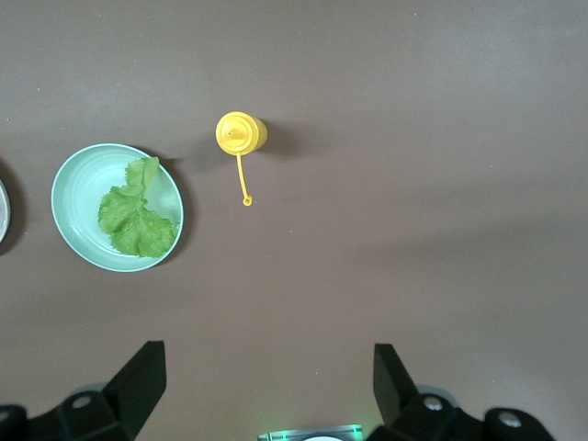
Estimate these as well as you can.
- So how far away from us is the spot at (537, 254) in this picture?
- About 0.573 m
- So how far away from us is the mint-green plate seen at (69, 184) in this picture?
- About 0.536 m
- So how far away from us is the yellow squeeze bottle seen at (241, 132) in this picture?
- About 0.382 m
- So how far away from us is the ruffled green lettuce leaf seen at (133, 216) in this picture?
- About 0.541 m
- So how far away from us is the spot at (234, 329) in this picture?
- About 0.610 m
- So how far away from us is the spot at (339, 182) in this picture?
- About 0.545 m
